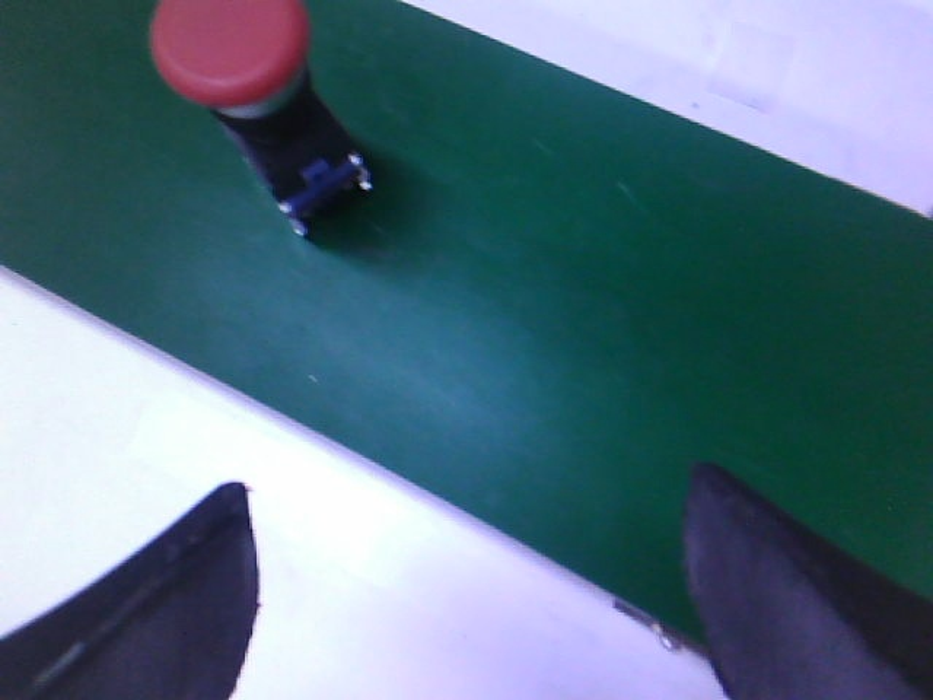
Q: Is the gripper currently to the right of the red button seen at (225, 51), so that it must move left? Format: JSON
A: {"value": true}
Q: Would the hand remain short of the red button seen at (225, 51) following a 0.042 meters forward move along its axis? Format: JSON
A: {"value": true}
